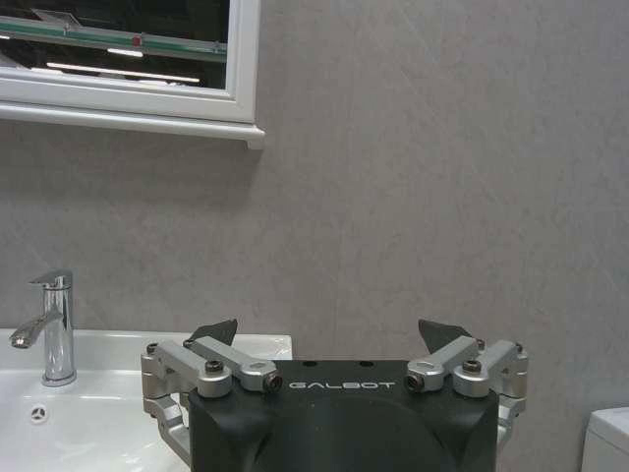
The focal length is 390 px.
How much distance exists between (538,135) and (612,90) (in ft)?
0.659

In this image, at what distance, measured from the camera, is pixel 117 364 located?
71.8 cm

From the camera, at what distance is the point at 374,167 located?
0.782 m

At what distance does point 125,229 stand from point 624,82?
1100 mm

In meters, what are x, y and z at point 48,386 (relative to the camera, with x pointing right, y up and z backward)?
(-0.442, -0.252, -0.646)

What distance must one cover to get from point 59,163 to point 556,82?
3.356 ft

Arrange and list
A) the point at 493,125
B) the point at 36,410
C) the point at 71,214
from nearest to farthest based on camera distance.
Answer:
the point at 36,410
the point at 71,214
the point at 493,125

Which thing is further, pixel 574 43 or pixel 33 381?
pixel 574 43

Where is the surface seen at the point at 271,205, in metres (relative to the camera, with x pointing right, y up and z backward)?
(-0.073, 0.067, -0.761)

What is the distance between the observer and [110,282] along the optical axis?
733 millimetres

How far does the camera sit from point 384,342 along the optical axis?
0.813m

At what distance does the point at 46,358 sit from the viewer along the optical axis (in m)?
0.654

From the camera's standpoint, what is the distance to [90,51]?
0.639 meters

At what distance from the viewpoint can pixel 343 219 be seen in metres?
0.782

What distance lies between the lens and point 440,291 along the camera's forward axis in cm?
81.9

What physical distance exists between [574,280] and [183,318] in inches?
33.69

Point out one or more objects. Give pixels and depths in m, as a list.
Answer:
- tap (49,325): 0.637 m

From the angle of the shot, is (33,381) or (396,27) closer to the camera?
(33,381)
